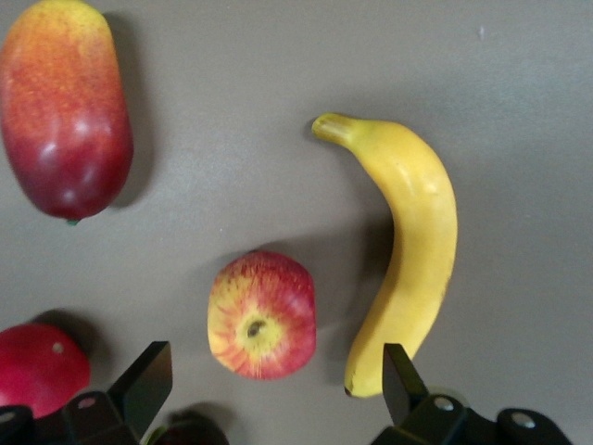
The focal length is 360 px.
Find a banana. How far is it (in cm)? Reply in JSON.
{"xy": [404, 167], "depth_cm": 20.6}
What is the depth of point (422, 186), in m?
0.20
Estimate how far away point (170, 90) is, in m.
0.23
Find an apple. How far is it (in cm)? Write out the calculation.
Pixel: (262, 329)
Endpoints: (208, 314), (314, 314)
Span in the image = 314 - 208 = 106 px
True span ≈ 5.9 cm
Distance from the camera = focal length * true span / span in the image = 360 * 5.9 / 106 = 20.0 cm
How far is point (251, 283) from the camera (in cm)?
19.6
